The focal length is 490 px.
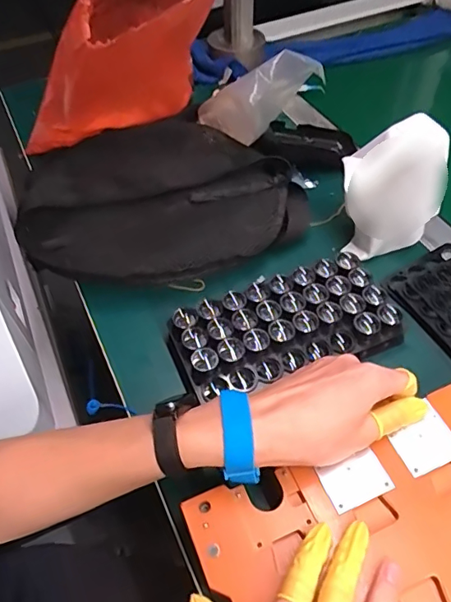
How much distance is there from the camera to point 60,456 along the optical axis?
12.34 inches

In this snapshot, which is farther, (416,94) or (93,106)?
(416,94)

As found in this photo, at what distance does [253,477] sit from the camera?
328 millimetres

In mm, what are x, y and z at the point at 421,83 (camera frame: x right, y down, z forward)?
(408, -451, 1028)

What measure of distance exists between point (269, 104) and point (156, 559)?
523 mm

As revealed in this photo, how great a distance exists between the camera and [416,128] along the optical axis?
449 mm

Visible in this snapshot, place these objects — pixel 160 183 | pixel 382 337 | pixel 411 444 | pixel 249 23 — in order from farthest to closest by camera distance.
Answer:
pixel 249 23 > pixel 160 183 > pixel 382 337 > pixel 411 444

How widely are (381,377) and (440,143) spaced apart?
23.9cm

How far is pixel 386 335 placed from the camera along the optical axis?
0.429 metres

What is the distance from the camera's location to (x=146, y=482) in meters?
0.328

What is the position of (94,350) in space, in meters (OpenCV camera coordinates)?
(-0.323, 0.123, 1.195)

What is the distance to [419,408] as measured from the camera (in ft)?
1.164

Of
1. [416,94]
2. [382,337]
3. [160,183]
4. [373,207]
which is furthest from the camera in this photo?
[416,94]

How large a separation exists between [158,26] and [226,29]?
0.344 m

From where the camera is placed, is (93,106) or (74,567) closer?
(74,567)

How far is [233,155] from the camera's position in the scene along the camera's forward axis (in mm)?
553

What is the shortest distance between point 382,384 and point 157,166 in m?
0.343

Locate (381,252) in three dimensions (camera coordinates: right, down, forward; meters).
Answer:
(0.161, -0.050, 0.506)

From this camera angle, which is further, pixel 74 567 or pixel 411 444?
pixel 74 567

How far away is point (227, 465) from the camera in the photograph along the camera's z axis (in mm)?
314

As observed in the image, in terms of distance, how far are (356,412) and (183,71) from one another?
1.538 ft

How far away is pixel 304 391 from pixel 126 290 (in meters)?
0.204

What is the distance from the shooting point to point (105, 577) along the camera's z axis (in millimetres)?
499
